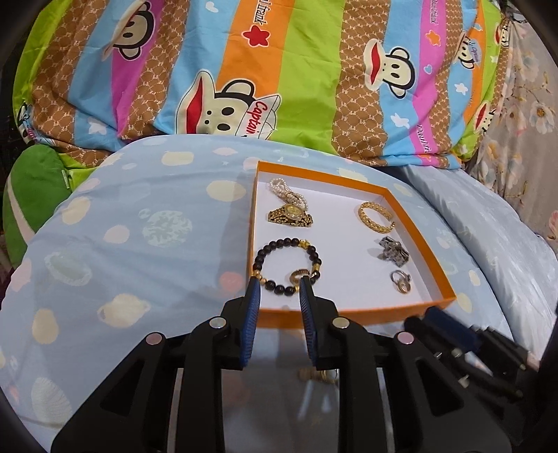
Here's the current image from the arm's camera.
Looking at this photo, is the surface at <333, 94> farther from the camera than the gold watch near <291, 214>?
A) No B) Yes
B
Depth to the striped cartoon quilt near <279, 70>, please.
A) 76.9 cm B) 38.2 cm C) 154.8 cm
B
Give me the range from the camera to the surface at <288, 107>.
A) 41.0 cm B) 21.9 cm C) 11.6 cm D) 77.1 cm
A
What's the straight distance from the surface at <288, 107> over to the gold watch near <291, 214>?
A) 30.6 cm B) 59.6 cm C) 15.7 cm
A
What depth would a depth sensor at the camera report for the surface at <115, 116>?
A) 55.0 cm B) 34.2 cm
B
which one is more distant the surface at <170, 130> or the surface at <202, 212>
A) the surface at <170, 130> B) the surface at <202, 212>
A
